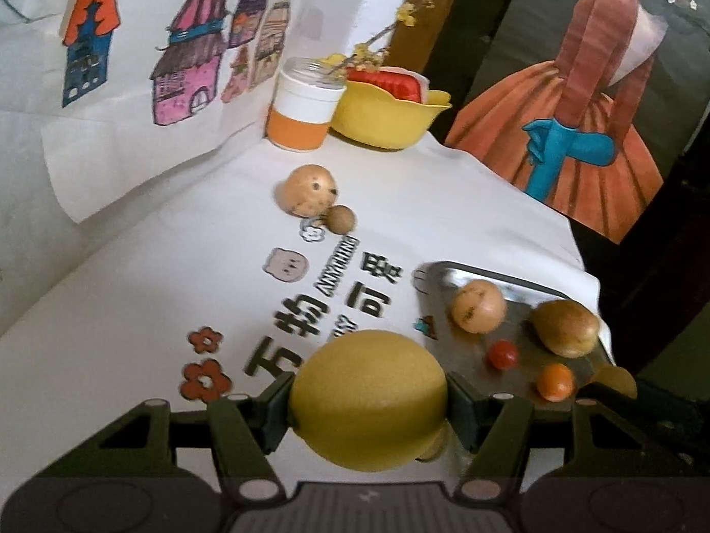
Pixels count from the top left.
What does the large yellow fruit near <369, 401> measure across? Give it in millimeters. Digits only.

54

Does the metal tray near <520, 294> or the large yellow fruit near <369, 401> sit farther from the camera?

metal tray

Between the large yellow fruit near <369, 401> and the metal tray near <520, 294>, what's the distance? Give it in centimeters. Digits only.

30.5

